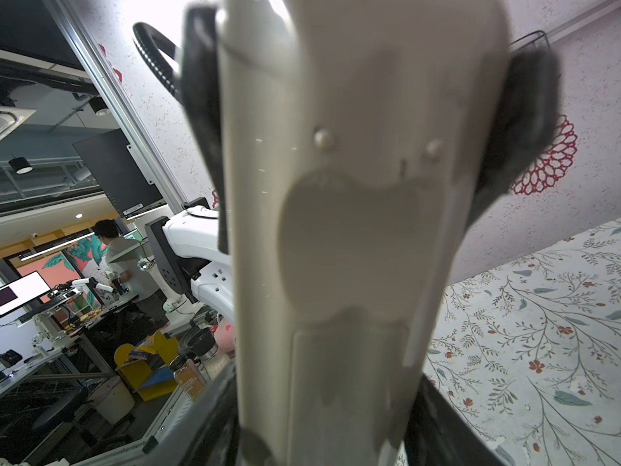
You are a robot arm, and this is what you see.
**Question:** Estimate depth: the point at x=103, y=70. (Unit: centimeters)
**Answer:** 60.7

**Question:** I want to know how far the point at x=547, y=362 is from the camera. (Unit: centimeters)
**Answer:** 34.6

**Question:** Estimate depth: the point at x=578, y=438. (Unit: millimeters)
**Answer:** 271

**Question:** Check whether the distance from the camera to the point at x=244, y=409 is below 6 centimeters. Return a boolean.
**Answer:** False

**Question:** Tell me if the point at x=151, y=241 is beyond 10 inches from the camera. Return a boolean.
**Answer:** True

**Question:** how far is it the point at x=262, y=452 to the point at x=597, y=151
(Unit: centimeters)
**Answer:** 82.2

